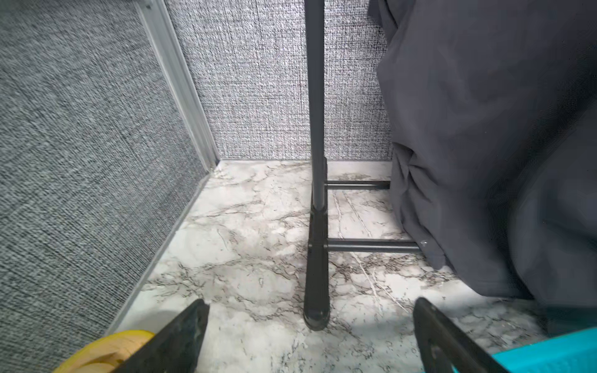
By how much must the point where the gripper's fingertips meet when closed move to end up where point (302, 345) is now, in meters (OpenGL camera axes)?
(-0.004, -0.151, -0.193)

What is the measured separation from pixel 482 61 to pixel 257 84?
45.5cm

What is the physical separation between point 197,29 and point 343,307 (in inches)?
23.81

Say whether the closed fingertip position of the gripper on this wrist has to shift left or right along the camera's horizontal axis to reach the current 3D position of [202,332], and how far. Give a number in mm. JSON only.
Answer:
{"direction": "left", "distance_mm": 45}

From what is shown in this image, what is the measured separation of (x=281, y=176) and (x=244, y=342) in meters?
0.34

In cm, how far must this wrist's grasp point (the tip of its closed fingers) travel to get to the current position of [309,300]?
22.1

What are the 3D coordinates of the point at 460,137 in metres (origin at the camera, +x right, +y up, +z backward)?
(0.203, 0.065, -0.272)

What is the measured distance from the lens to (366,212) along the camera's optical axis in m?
0.45

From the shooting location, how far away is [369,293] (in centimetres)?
33.3

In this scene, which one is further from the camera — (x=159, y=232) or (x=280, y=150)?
(x=280, y=150)

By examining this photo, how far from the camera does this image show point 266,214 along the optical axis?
0.45 meters

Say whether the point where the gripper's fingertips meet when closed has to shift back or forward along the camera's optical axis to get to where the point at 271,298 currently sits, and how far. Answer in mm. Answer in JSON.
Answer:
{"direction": "forward", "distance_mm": 236}

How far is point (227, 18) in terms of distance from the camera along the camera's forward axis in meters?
0.45

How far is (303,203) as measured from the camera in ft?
1.53

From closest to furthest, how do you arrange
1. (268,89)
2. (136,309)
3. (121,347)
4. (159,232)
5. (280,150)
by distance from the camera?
(121,347) < (136,309) < (159,232) < (268,89) < (280,150)

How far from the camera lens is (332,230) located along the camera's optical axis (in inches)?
16.43

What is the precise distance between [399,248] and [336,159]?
282 millimetres

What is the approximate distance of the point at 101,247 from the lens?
35.4 centimetres

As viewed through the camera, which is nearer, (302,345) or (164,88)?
(302,345)

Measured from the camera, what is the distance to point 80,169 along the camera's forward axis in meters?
0.33

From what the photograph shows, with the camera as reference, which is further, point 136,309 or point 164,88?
point 164,88

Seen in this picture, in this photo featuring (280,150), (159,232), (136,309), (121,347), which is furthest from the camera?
(280,150)

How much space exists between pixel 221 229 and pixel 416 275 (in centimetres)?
36.8

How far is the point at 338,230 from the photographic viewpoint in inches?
16.40

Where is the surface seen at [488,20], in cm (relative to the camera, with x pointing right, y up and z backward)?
(18.3, 16.0, -20.9)

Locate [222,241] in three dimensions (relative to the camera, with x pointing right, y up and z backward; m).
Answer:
(-0.161, -0.095, -0.405)

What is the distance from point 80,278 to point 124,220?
0.331ft
